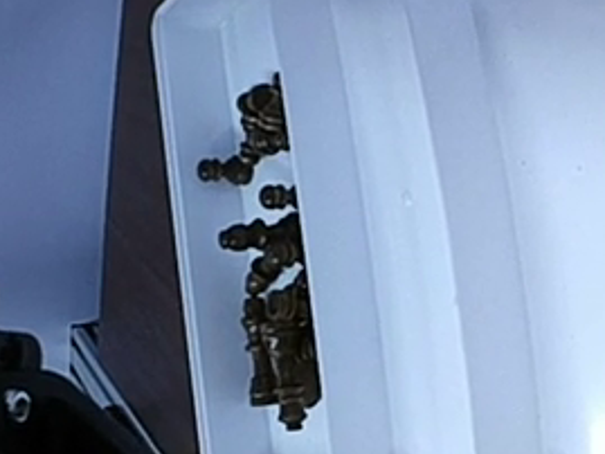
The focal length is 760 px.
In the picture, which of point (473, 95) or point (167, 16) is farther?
point (167, 16)

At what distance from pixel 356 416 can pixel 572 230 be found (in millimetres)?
122

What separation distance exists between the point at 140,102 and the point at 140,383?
0.210m

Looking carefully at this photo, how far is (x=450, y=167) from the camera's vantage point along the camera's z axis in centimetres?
24.1

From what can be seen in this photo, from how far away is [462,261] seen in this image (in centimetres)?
23.7

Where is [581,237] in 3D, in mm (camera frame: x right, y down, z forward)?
(87, 3, 229)

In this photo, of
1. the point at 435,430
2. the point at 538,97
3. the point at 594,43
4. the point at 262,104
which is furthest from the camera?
the point at 262,104

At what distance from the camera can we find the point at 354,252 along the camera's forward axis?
31.7 cm

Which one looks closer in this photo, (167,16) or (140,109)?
(167,16)

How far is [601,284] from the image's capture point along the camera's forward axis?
0.222 meters

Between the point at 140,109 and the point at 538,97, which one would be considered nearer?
the point at 538,97

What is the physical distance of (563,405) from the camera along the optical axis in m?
0.235

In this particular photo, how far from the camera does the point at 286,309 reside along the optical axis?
12.78 inches

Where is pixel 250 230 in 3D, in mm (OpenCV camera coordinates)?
(-23, 2, 341)

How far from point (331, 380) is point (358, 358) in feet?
0.051

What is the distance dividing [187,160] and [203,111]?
0.097 feet

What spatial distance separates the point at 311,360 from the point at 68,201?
377 millimetres

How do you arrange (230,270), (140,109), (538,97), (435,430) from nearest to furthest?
1. (538,97)
2. (435,430)
3. (230,270)
4. (140,109)

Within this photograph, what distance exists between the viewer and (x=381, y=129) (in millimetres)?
309

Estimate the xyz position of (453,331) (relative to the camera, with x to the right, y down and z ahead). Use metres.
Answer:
(0.056, 0.038, 0.278)

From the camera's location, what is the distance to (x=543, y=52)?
0.237 meters

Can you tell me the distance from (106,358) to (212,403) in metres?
0.269

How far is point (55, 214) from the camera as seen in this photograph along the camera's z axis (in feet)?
2.099
